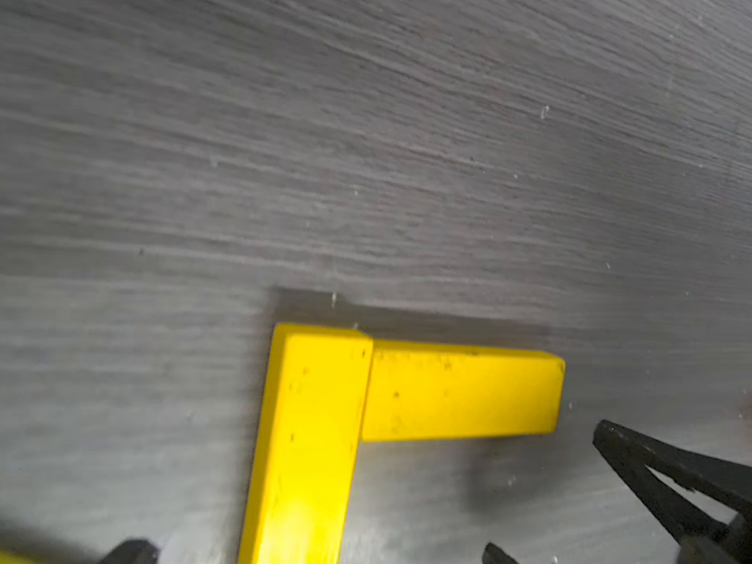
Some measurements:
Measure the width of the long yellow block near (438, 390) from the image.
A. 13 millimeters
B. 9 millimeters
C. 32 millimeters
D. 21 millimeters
C.
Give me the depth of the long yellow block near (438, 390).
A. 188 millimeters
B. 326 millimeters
A.
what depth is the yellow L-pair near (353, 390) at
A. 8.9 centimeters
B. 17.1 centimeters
B.
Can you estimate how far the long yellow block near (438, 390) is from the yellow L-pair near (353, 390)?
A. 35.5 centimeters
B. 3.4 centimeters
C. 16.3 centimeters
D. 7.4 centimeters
B.
